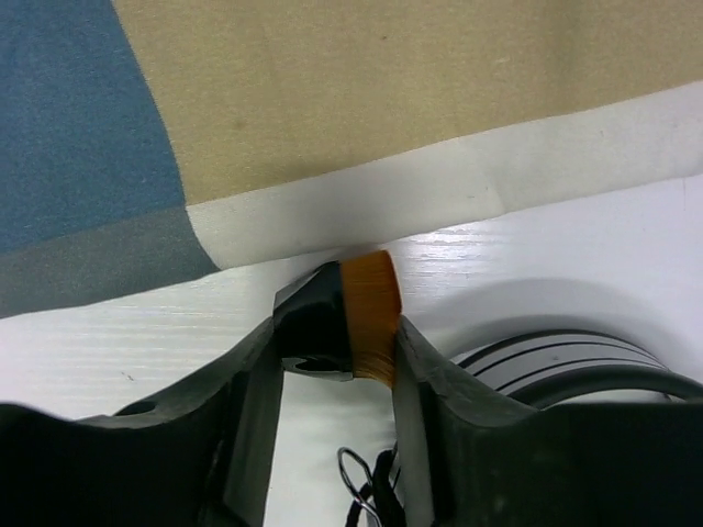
Q1. Find the distance between pixel (x=123, y=31) and the camera. In inches, please.
A1. 4.0 inches

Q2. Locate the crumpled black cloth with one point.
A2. crumpled black cloth not found

Q3. How much farther into the scene does the orange-black block at pixel (x=364, y=320) lie than pixel (x=181, y=412), in inches?
A3. 2.3 inches

